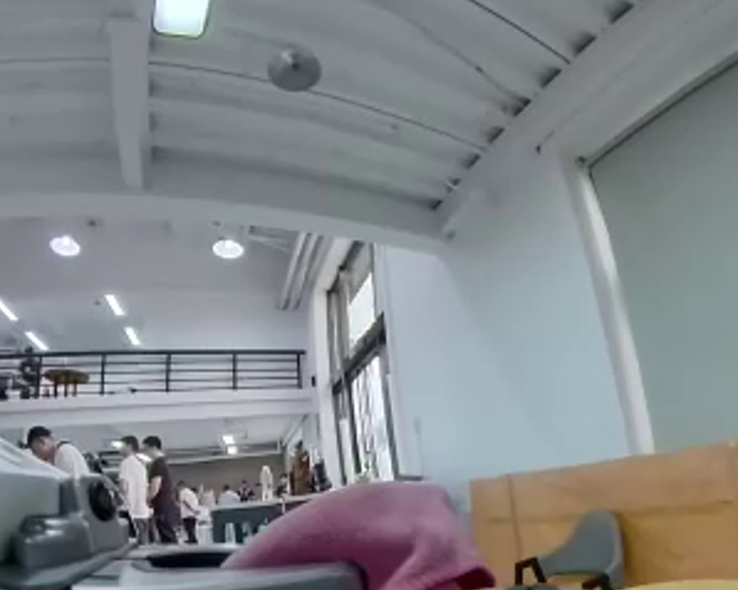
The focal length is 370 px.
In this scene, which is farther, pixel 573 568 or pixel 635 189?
pixel 635 189

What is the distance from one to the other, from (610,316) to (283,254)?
24.275 ft

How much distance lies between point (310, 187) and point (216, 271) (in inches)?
222.26

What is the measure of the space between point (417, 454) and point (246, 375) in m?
4.876

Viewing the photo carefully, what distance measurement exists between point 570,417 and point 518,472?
0.515 meters

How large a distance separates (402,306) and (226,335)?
4721 mm

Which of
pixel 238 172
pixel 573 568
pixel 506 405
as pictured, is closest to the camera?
pixel 573 568

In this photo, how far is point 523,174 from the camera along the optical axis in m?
2.205

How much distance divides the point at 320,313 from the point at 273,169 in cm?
449.2

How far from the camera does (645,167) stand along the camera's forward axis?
5.069 ft

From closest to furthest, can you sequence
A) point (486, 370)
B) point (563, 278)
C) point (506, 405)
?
point (563, 278) < point (506, 405) < point (486, 370)

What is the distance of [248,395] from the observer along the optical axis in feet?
22.840

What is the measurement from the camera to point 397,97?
2172 mm

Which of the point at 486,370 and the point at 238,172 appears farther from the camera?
the point at 238,172

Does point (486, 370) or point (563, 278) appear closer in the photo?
point (563, 278)

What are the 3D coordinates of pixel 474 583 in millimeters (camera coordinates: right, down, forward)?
(36, 123, 126)

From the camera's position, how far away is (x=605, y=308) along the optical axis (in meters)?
1.473

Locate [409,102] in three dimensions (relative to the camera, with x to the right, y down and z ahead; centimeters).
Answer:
(17.0, -110.6, 219.8)

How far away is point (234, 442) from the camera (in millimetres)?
6975

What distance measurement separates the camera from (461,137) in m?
2.394

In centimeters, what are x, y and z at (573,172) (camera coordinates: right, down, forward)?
(107.4, -75.4, 192.7)

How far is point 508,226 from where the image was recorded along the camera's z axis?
225.8 centimetres

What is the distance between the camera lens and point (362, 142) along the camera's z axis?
2.491 metres
